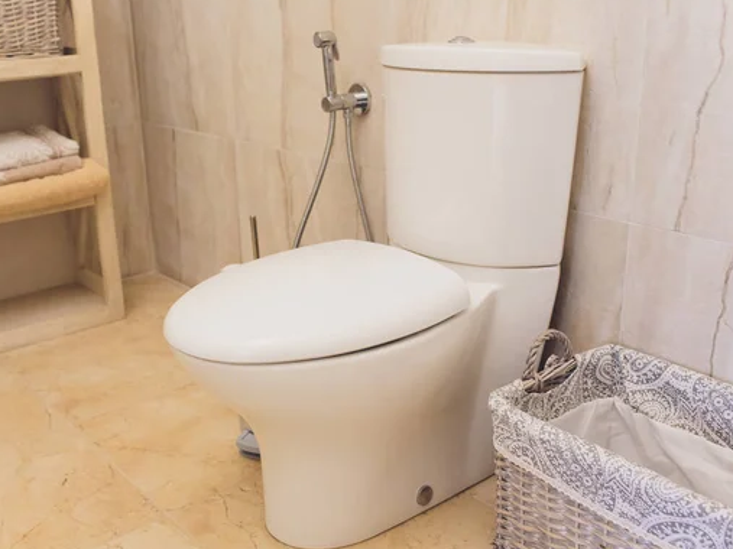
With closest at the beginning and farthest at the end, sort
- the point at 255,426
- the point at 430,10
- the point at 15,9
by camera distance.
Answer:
the point at 255,426 < the point at 430,10 < the point at 15,9

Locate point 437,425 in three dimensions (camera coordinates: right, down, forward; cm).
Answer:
(11, 24, 132)

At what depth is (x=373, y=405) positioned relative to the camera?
1142mm

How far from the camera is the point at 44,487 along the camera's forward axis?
143cm

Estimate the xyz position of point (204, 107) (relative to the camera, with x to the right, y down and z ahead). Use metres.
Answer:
(-0.41, -0.42, 2.08)

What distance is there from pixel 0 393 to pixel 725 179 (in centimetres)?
146

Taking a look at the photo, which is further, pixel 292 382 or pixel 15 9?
pixel 15 9

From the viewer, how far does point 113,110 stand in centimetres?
227

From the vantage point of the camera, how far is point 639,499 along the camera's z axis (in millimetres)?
948

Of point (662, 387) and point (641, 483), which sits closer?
point (641, 483)

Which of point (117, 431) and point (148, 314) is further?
point (148, 314)

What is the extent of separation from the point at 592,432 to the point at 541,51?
0.56 m

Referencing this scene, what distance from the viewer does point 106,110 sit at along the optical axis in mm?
2256

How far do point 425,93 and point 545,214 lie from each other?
26 centimetres

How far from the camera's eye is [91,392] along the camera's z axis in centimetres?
176

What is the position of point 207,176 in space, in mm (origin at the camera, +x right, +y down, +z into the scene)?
(-411, -252, 2133)

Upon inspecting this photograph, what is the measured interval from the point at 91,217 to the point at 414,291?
128 centimetres

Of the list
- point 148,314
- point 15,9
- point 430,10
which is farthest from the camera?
point 148,314

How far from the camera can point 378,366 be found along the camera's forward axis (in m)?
1.10

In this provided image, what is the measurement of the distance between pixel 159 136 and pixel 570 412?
148 centimetres

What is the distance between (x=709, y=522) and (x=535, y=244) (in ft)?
1.62

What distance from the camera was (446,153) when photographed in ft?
4.15

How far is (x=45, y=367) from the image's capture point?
6.14 ft
